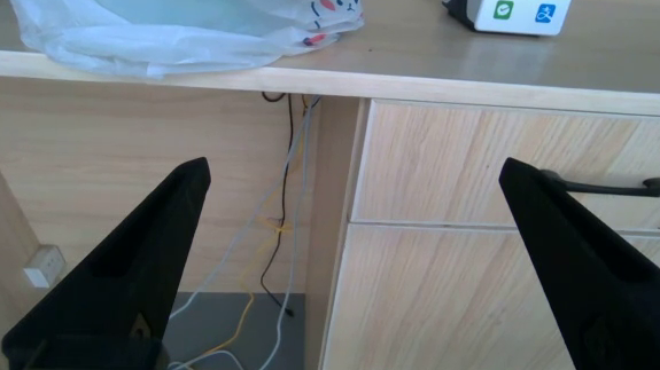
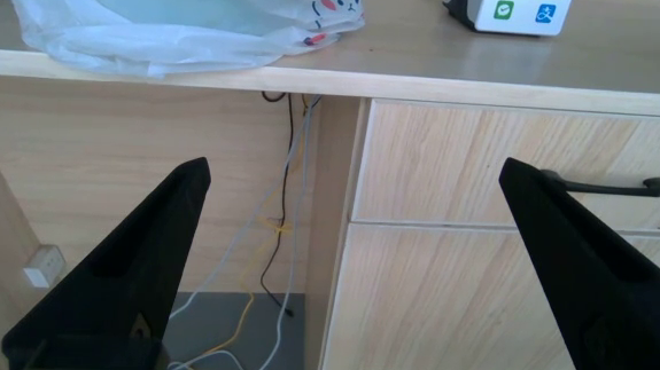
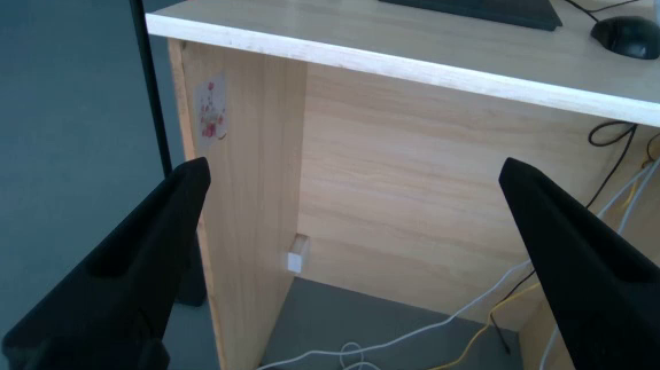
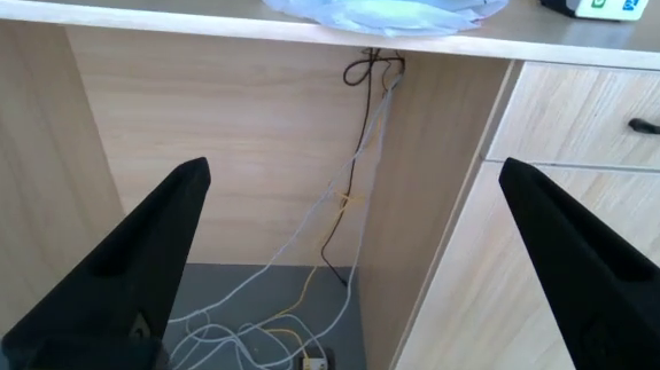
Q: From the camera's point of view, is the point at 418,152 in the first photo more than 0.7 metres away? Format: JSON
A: {"answer": false}
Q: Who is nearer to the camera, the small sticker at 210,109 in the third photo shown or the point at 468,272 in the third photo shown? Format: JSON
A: {"answer": "small sticker at 210,109 in the third photo shown"}
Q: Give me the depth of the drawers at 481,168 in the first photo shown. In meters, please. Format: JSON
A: {"answer_m": 0.334}
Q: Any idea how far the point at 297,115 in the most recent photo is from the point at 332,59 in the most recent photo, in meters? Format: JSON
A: {"answer_m": 0.165}
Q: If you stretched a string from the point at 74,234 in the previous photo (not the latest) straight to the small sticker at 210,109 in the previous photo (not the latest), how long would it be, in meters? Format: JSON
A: {"answer_m": 1.224}
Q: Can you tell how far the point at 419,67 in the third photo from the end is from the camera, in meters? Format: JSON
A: {"answer_m": 0.293}
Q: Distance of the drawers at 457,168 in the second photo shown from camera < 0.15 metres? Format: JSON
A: {"answer": false}
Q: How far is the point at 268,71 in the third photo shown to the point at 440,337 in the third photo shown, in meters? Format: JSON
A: {"answer_m": 0.913}
